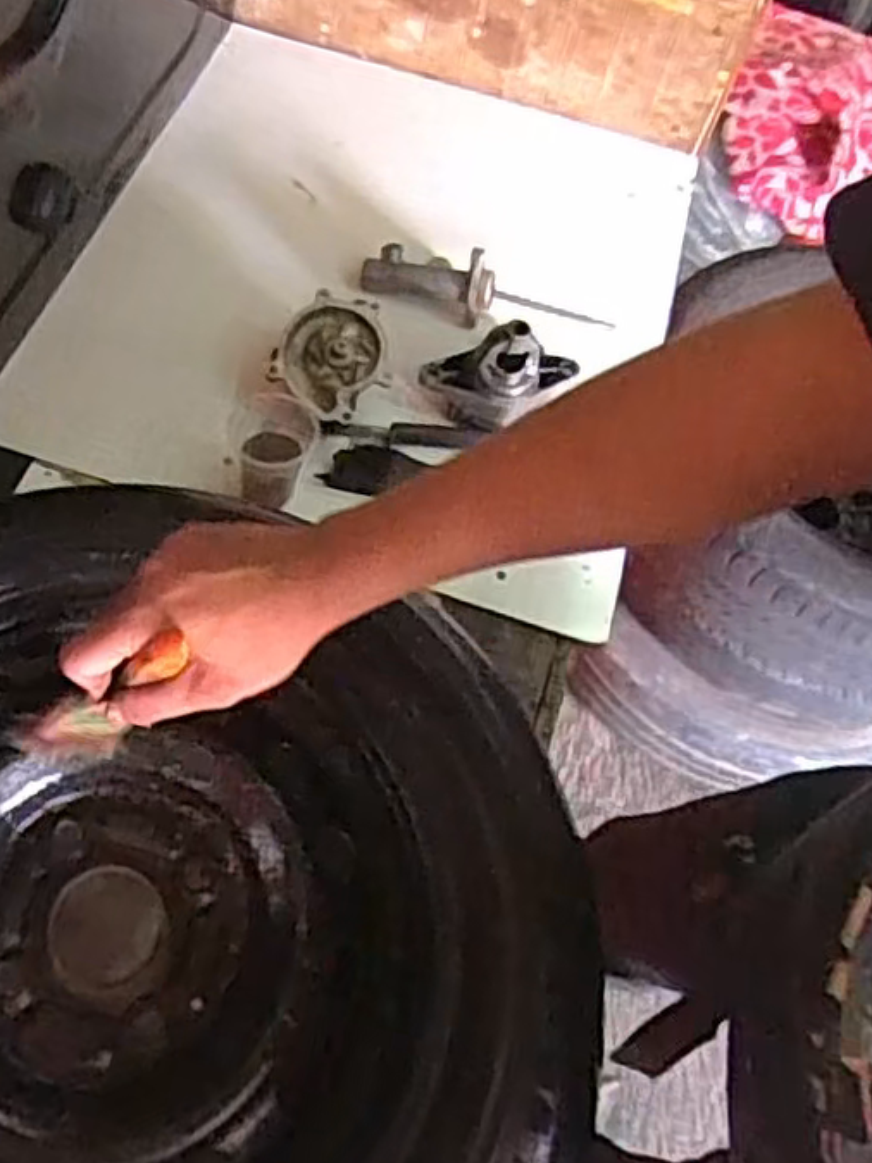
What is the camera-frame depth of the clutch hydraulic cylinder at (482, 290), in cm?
101.6
